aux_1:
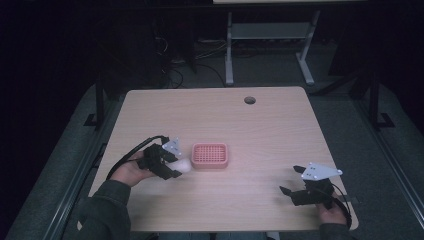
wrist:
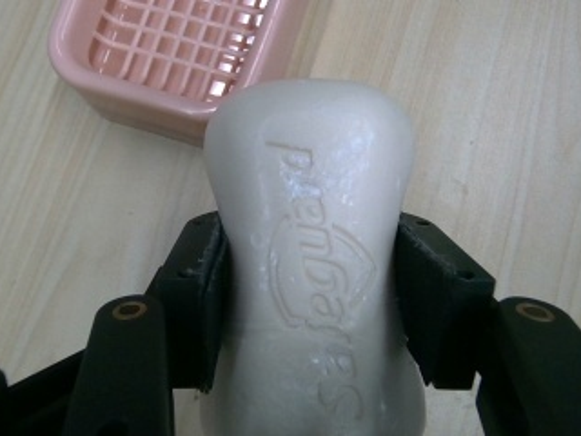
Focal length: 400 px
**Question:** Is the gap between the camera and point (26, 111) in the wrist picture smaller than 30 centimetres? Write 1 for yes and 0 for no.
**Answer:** 1

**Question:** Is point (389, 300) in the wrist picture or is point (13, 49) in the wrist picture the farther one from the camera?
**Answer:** point (13, 49) in the wrist picture

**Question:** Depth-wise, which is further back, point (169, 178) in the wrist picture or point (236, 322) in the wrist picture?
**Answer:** point (169, 178) in the wrist picture

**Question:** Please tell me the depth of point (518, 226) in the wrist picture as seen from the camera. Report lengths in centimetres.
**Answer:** 16.7

